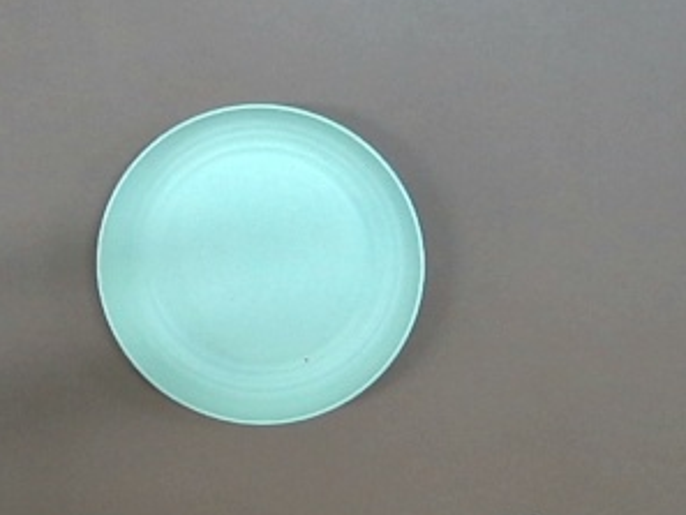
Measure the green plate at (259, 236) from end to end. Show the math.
Real size: about 22.3 cm
Edge pixels: (98, 264), (423, 264)
Size in the image = 423 - 98 = 325 px
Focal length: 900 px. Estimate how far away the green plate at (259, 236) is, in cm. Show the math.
Distance from the camera = focal length * real size / size in the image = 900 * 22.3 / 325 = 61.8 cm
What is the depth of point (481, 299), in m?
0.638
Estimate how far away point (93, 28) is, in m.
0.613
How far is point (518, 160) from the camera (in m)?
0.621
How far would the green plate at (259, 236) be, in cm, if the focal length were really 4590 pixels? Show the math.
Distance from the camera = focal length * real size / size in the image = 4590 * 22.3 / 325 = 314.9 cm
